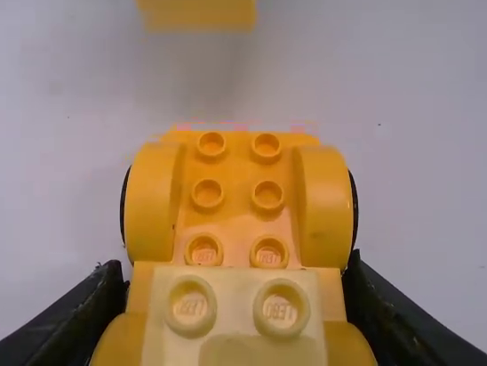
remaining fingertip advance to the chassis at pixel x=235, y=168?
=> 18 mm.
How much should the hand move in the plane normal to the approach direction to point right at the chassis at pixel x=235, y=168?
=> Right by 2 mm / up by 25 mm.
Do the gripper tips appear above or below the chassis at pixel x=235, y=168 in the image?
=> Below.
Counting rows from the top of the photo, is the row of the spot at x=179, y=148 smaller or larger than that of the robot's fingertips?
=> Smaller.
